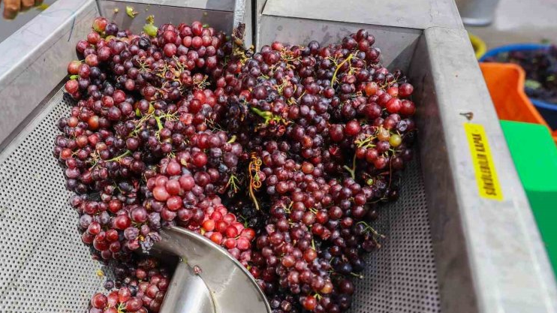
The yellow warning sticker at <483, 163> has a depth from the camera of 53.3 cm.
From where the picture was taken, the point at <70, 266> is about 71.8 cm away.
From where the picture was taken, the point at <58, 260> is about 70.5 cm away.
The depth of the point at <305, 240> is 64.5 cm.
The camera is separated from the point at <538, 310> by 43.9 cm.
